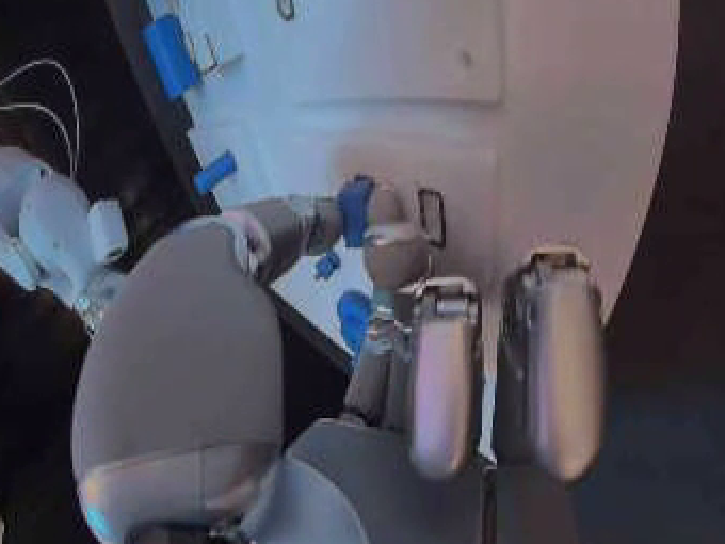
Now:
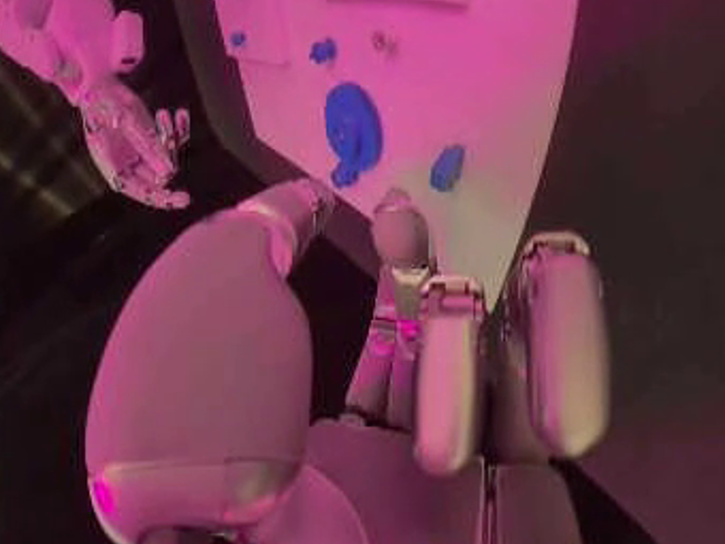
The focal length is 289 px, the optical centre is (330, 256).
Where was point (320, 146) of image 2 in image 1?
[335, 321]
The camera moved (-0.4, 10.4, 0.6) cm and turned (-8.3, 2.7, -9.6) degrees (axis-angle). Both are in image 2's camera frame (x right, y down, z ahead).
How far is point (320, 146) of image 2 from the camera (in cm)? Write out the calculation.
Same point in image 1: (335, 321)
Lens distortion: too large to triangulate
Depth by eye ≈ 30.0 cm
